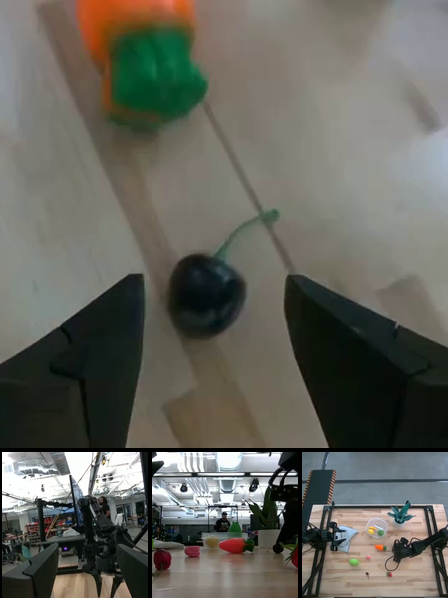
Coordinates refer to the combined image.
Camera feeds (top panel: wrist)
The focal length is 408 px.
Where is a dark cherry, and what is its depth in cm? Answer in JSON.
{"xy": [205, 295], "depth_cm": 11.6}
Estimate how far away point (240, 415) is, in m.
0.128
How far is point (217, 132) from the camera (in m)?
0.152
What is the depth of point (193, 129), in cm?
15.1
